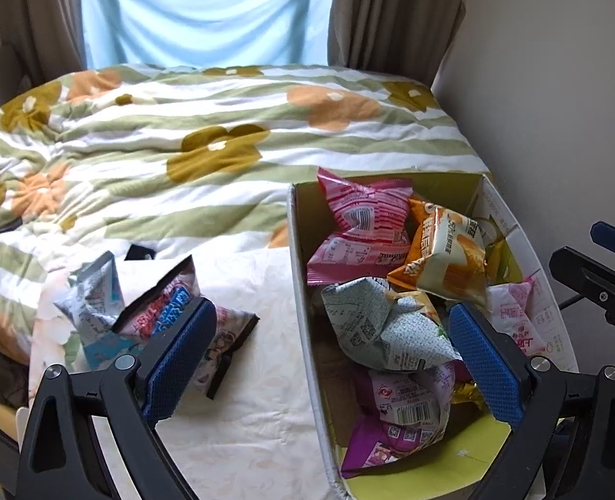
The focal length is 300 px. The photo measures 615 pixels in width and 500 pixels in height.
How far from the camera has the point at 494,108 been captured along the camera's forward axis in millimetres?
835

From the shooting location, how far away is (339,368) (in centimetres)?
30.7

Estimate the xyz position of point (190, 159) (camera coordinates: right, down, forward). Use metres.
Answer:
(-0.313, -0.232, 0.713)

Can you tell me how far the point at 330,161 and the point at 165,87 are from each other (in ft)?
2.21

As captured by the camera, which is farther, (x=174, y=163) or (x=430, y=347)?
(x=174, y=163)

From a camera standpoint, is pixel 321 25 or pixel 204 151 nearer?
pixel 204 151

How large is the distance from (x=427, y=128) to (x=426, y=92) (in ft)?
0.95

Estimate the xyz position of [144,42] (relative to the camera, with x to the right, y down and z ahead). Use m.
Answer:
(-0.829, -0.962, 1.001)

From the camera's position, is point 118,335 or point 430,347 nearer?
point 430,347

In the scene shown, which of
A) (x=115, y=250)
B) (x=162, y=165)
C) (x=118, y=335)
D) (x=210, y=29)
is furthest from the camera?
(x=210, y=29)

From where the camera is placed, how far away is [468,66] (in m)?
0.91

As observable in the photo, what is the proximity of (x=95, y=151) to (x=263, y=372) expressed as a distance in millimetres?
863

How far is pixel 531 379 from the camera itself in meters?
0.06

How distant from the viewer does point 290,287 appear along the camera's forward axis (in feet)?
1.22

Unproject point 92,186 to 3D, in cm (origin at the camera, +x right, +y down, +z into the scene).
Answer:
(-60.5, -15.4, 64.7)

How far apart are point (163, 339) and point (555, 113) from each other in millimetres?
1008

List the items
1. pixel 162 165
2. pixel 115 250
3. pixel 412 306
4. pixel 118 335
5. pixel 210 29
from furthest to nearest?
pixel 210 29 > pixel 162 165 > pixel 115 250 > pixel 118 335 > pixel 412 306

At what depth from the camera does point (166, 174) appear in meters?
0.69

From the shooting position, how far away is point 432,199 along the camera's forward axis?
13.42 inches

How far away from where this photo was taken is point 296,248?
0.26m

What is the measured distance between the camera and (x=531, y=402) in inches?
2.05

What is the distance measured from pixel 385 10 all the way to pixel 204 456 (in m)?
1.48
